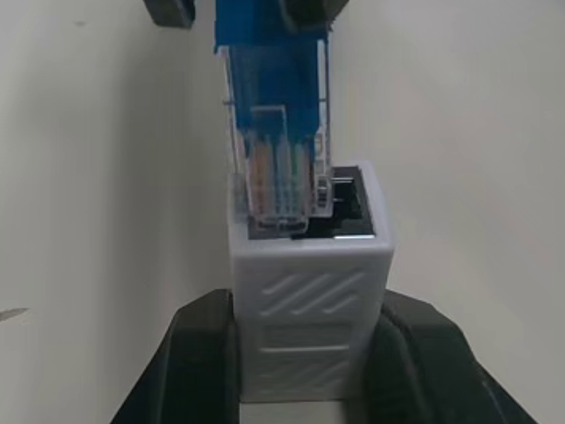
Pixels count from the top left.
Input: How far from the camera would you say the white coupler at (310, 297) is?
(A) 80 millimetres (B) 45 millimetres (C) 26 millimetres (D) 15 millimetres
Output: (A)
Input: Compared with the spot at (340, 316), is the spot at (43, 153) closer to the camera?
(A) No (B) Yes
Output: (A)
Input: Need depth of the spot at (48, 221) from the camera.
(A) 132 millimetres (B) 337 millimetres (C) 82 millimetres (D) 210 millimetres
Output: (A)
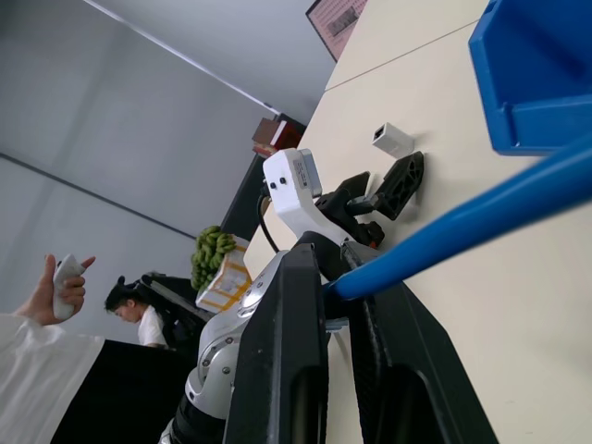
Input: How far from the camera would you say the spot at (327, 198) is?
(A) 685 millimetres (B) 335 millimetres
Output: (B)
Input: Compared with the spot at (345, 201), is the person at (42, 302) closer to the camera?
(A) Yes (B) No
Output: (B)
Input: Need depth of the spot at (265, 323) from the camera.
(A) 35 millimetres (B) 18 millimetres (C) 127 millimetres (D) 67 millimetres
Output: (D)
